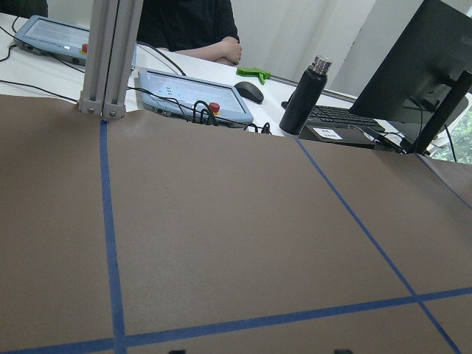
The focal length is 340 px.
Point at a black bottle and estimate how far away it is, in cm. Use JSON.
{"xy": [305, 96], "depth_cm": 96.4}
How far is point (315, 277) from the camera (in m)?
0.436
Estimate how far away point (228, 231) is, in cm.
44.8
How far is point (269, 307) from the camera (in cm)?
37.5
